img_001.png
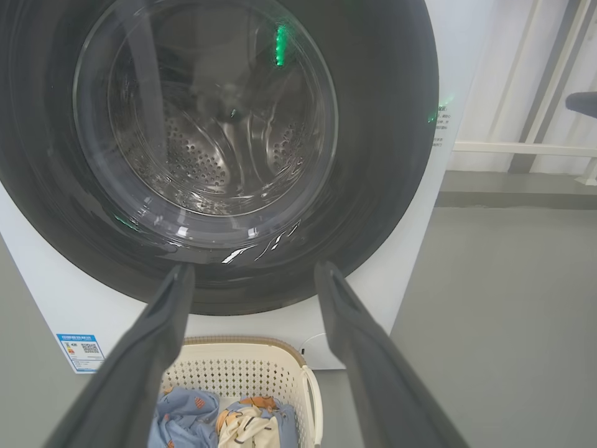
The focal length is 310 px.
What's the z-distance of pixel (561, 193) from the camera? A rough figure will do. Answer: 128 centimetres
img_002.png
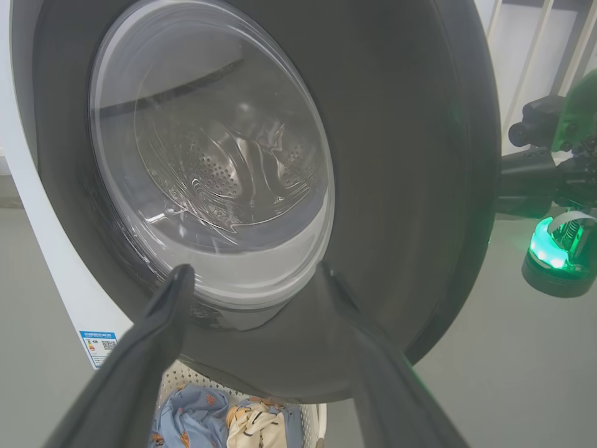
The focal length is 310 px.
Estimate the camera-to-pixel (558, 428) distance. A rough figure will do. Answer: 56 centimetres
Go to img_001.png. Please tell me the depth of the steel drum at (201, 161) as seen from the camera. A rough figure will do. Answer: 38 centimetres
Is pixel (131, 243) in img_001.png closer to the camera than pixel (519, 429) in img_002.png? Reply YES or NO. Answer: YES
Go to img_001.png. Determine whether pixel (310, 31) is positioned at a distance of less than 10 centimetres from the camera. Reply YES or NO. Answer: NO
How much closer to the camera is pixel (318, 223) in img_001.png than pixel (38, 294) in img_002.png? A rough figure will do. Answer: 33 centimetres
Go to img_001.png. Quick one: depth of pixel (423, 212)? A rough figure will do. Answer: 42 centimetres
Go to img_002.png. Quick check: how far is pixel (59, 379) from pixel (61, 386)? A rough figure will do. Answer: 2 centimetres
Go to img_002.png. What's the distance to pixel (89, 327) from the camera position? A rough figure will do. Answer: 49 centimetres
